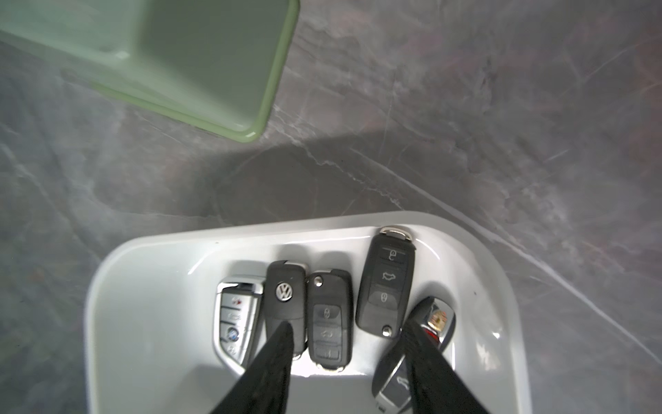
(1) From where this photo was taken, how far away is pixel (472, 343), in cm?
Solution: Looks like 15.4cm.
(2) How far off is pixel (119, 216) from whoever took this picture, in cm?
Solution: I'd estimate 22.1cm.
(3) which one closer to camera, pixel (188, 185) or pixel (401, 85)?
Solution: Pixel (401, 85) is closer to the camera.
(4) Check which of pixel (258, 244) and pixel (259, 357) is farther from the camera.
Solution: It's pixel (258, 244).
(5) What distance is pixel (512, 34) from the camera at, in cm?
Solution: Somewhere near 16.5cm.
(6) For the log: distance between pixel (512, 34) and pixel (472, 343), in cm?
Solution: I get 20.2cm.
